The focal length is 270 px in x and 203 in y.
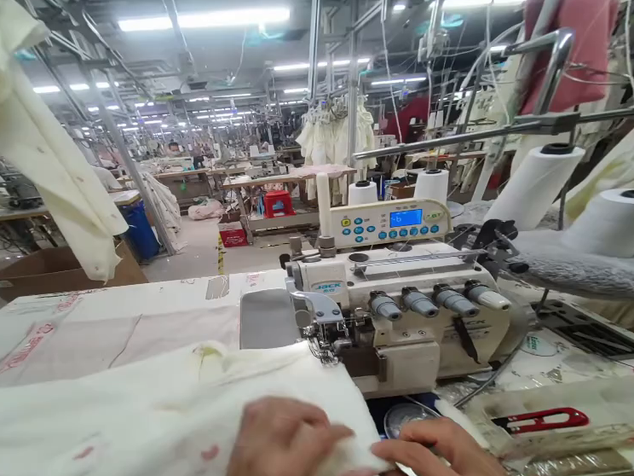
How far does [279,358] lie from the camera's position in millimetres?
272

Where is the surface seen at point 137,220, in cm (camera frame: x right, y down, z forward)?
(-169.8, -21.9, 231.0)

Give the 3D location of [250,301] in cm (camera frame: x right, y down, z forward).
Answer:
(-10.4, 13.1, 39.6)

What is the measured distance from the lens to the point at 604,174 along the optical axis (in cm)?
60.0

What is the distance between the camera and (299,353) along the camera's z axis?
278 mm

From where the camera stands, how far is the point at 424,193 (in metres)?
0.553

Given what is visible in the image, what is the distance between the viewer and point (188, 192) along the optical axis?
153.82 inches

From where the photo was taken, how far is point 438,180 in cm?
55.7

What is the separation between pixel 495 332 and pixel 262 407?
30.0 centimetres

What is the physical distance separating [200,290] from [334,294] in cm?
46.3

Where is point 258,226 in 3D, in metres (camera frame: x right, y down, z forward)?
(-0.728, -0.183, 3.216)

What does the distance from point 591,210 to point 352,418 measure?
17.38 inches

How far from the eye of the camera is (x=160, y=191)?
7.671ft

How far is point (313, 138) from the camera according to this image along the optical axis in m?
2.797

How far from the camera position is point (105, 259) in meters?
0.704

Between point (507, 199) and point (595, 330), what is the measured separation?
0.313 m

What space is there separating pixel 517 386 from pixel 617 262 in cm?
23.7
